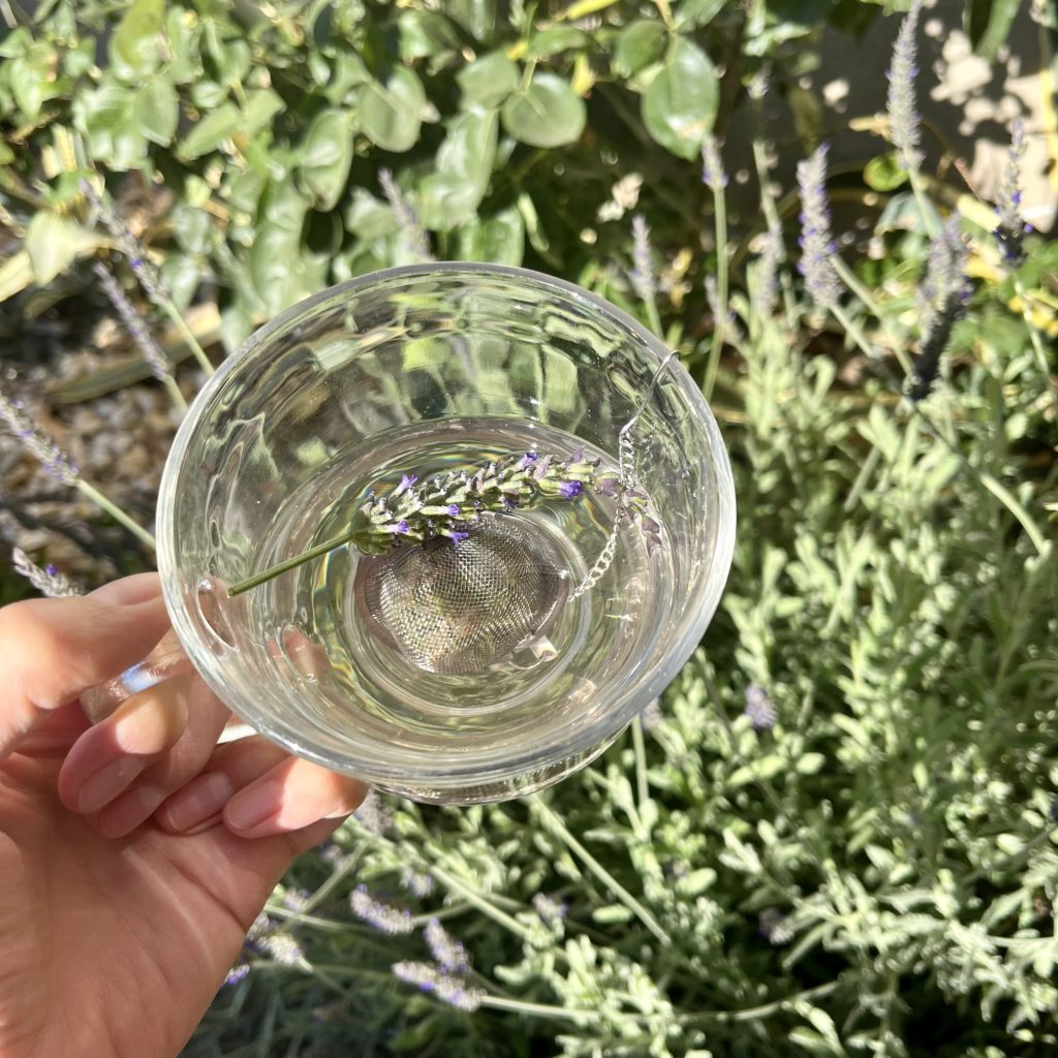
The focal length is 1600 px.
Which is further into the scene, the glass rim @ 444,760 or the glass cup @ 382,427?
the glass cup
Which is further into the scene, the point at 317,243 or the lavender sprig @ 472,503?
the point at 317,243
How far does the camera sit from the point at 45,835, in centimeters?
approx. 28.6 cm
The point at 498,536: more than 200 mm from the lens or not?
yes
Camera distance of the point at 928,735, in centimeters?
approx. 31.6 cm
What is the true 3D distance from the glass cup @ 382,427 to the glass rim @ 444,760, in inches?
approx. 3.0 in
